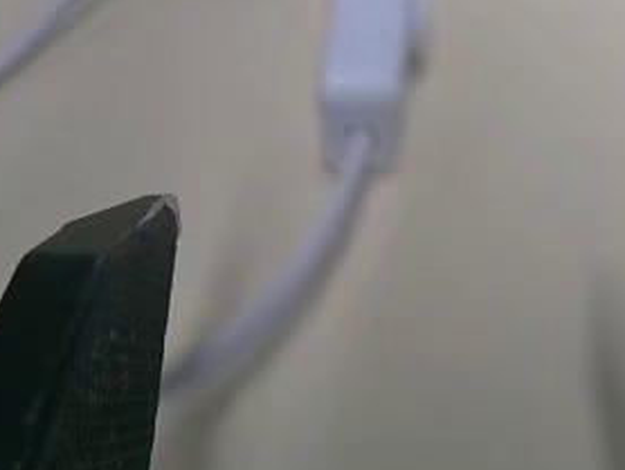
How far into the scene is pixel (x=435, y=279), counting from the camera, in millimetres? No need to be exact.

149 mm

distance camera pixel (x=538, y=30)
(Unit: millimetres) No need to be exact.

171 mm

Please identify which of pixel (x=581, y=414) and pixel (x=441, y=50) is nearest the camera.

Pixel (x=581, y=414)

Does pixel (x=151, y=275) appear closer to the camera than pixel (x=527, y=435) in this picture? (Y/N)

Y

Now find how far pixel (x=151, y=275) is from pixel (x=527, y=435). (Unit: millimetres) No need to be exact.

65 mm

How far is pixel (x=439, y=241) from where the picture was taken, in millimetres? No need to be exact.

152 mm

